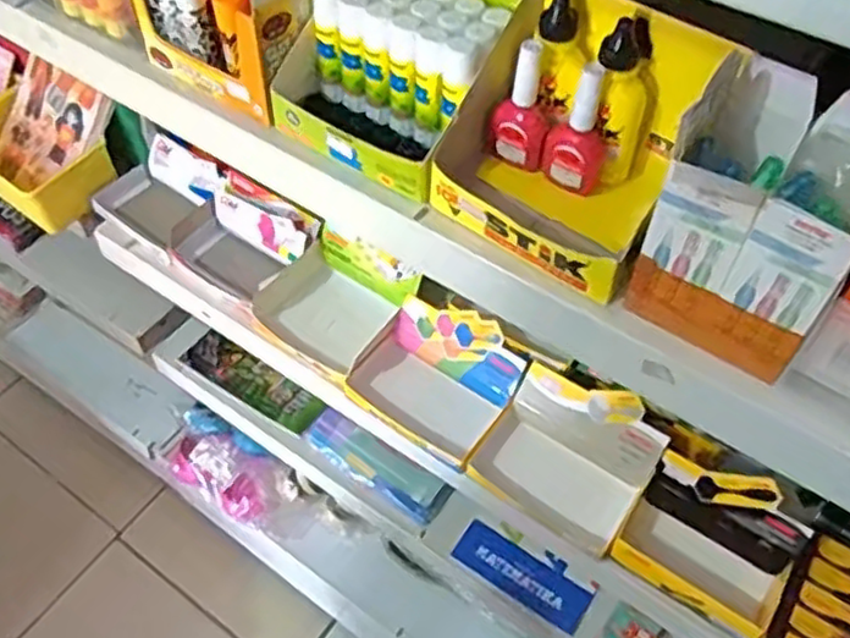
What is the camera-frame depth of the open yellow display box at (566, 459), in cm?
70.8
